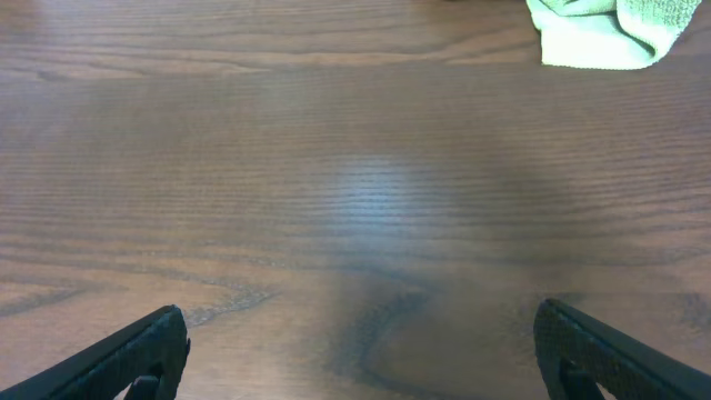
How far apart are the jaw tips and the green cloth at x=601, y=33?
300 mm
